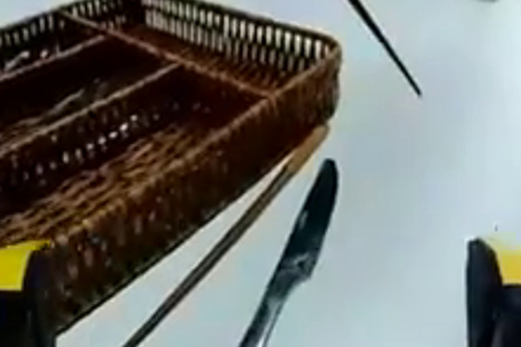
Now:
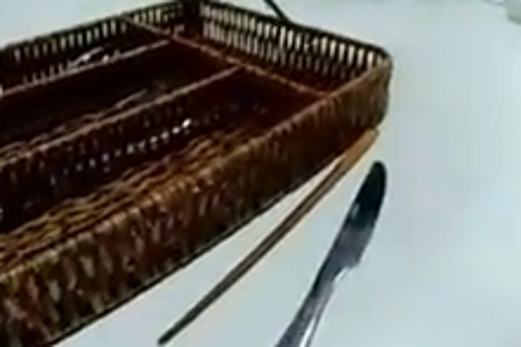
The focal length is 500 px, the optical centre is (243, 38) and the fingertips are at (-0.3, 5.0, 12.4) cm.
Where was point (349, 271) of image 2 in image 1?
[298, 285]
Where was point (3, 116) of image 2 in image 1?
out of view
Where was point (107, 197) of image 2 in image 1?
[44, 212]
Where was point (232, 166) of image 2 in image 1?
[168, 179]
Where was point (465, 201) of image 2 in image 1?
[420, 199]
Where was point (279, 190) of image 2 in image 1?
[222, 199]
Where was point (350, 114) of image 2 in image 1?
[296, 112]
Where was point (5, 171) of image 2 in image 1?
out of view
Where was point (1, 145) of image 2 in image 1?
out of view
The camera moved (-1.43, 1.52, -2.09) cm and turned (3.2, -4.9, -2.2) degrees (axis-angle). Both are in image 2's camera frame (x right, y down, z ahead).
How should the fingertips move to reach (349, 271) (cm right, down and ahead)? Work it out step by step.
In image 1: (298, 285)
Lens distortion: large, but it has little effect on this depth
With the camera's turn undone = (298, 285) rotated by (-3.2, 4.9, 2.2) degrees = (334, 327)
Disparity in y = 327 - 271 = 56 px
Pixels from centre = 327 - 38 = 289 px
Depth = (focal length · move down - pixels from centre · move ahead) / disparity = (500 · 1.52 - 289 · (-2.09)) / 56 = (760 - (-604.01)) / 56 = 1364.01 / 56 = 24.4 cm
Right of the camera ≈ 5.6 cm
Down from the camera ≈ 12.5 cm
Offset = (right, down, depth) - fingertips = (5.6, 12.5, 24.4) - (-0.3, 5.0, 12.4) = (5.9, 7.5, 12.0) cm
Between the fingers? no
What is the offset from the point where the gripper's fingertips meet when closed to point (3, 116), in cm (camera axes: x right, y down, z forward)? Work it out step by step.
In image 1: out of view, so can't triangulate
Depth ≈ 32.3 cm
Right of the camera ≈ -17.1 cm
Down from the camera ≈ 5.6 cm
Offset = (right, down, depth) - fingertips = (-17.1, 5.6, 32.3) - (-0.3, 5.0, 12.4) = (-16.8, 0.6, 19.9) cm
Between the fingers? no
